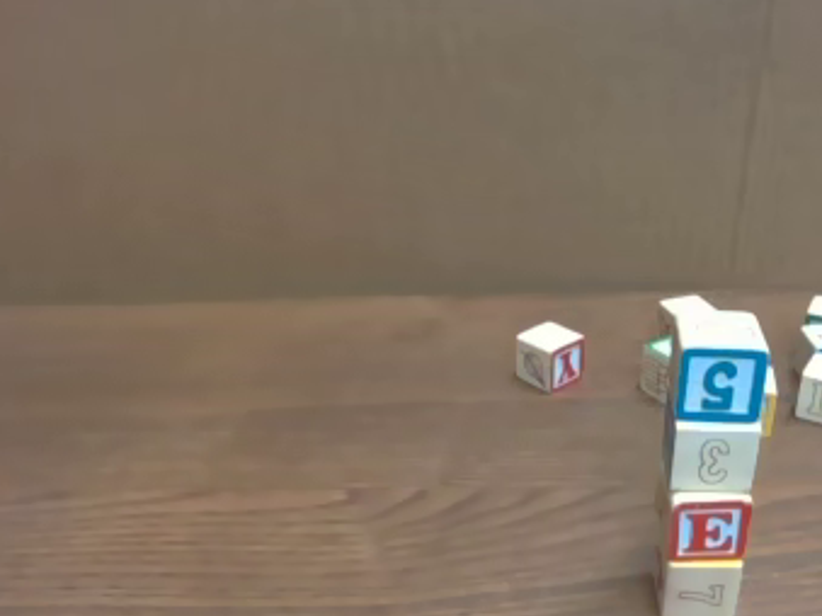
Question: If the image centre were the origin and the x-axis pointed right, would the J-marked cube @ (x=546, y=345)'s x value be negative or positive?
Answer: Positive

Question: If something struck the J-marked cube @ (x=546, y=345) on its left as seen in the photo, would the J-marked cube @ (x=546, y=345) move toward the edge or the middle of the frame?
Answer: The edge

